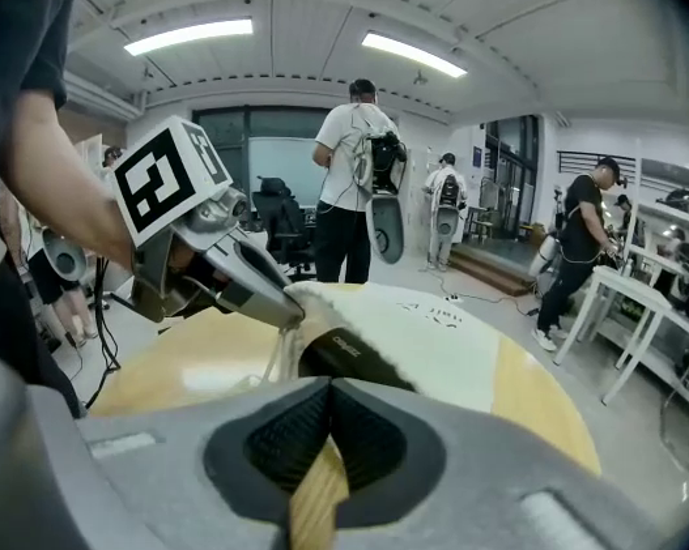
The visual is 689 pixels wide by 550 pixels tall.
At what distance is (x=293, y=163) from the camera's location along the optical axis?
3188 millimetres

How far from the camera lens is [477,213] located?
3997 mm

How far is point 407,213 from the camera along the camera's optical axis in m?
3.268

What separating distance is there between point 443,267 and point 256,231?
3.244 metres

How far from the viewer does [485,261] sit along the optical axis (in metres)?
2.820

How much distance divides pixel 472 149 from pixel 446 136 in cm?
79.5

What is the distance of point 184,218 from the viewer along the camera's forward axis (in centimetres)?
11.6

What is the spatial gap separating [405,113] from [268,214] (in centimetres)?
335.8

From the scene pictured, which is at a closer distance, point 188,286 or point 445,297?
point 188,286

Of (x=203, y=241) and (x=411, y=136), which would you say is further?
(x=411, y=136)

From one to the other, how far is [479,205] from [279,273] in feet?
17.454

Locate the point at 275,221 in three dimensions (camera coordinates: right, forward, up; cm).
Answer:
(-62.5, 170.4, 49.4)

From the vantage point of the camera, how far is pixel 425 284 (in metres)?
2.381

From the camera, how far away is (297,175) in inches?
128.77

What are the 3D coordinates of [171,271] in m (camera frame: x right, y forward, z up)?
(-0.145, 0.132, 0.005)

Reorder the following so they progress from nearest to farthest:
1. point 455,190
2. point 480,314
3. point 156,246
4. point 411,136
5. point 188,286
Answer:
1. point 156,246
2. point 188,286
3. point 480,314
4. point 455,190
5. point 411,136

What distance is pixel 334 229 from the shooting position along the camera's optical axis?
1218mm

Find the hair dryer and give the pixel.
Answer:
[344, 349]
